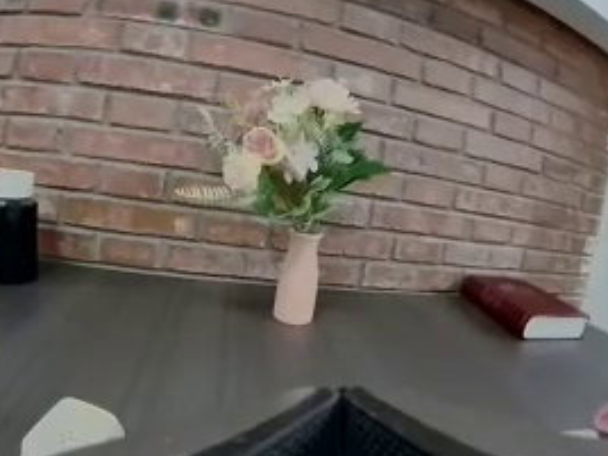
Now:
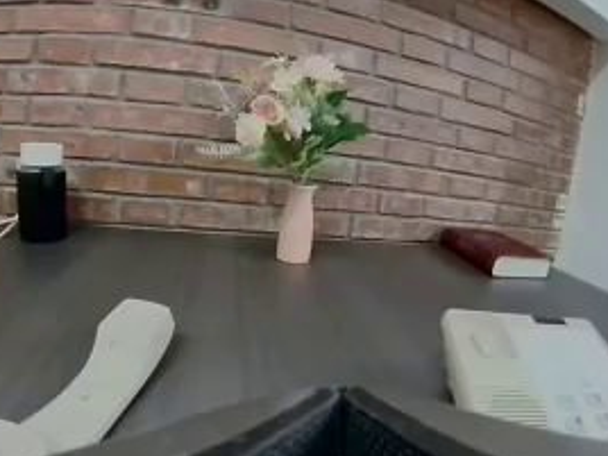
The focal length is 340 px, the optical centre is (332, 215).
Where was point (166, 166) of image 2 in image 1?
[153, 201]
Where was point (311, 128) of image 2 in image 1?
[318, 168]
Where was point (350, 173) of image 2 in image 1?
[362, 214]
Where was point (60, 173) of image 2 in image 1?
[29, 206]
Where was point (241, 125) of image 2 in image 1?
[231, 164]
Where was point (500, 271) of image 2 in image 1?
[531, 332]
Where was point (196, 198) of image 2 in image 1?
[185, 238]
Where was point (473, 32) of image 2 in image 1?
[500, 59]
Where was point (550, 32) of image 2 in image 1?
[580, 61]
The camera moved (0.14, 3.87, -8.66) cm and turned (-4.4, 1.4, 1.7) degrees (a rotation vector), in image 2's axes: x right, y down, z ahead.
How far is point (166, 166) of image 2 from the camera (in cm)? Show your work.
Match in image 1: (153, 201)
Lens distortion: too large to triangulate
Depth ≈ 61.0 cm
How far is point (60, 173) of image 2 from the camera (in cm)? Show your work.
Match in image 1: (29, 206)
Lens distortion: too large to triangulate
Depth ≈ 45.6 cm
